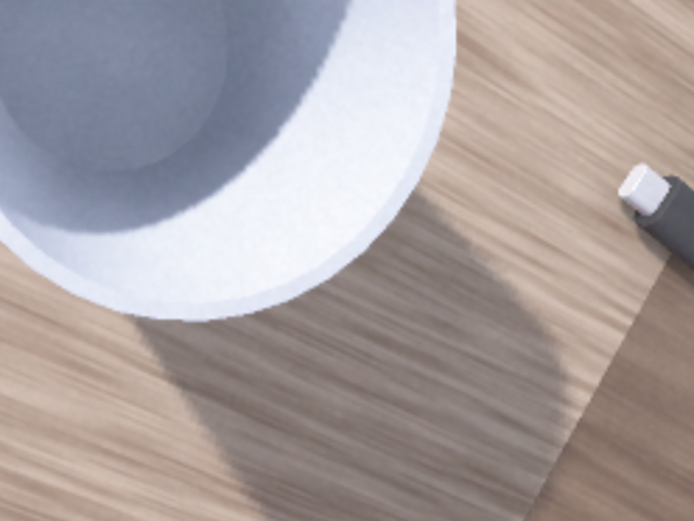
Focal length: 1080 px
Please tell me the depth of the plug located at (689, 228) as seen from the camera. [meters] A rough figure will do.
about 0.31 meters
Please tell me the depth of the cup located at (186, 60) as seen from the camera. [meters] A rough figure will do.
about 0.25 meters
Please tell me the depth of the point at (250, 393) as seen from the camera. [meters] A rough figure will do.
about 0.28 meters
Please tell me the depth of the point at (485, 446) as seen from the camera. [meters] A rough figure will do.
about 0.31 meters
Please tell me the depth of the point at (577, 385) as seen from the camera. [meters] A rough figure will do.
about 0.32 meters
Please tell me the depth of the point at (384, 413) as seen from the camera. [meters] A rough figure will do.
about 0.30 meters
